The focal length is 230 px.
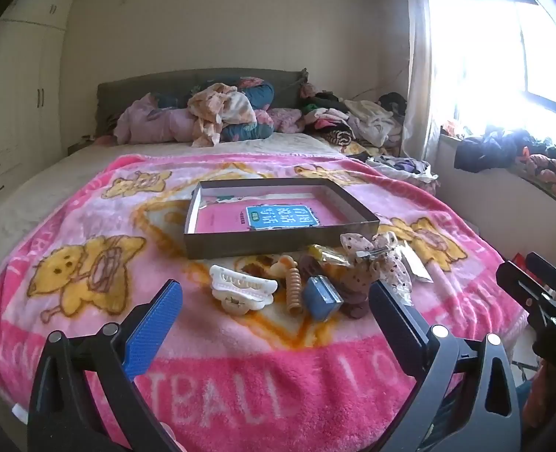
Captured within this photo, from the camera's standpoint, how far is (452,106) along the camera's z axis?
65.40 inches

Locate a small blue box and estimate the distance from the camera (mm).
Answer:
[322, 297], 223 mm

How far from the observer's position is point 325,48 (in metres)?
1.894

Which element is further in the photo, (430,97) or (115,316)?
(430,97)

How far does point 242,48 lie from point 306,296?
8.095 ft

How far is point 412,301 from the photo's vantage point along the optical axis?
24.3cm

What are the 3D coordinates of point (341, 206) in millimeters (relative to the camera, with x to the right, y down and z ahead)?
(134, -41, 464)

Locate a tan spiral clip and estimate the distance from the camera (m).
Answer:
(294, 290), 0.248 m

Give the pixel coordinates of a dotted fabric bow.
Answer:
(379,260)

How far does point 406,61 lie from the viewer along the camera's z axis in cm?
149.7

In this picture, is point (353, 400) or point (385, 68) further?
point (385, 68)

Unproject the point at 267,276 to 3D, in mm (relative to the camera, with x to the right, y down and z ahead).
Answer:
(-13, 63, 279)

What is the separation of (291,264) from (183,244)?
16.6 centimetres

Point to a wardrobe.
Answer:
(13, 107)

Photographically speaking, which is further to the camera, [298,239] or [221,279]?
[298,239]

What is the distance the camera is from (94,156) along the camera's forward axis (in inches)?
40.36

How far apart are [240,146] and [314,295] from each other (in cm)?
101.4

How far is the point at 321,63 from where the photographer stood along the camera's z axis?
6.493 ft

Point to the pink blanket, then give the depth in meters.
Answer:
(274, 384), 0.163 meters

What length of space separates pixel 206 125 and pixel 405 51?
2042 millimetres

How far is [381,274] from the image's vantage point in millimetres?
252

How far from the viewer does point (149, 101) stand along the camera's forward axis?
1552 mm

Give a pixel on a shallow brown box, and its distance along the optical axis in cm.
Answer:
[274,242], 31.4 cm
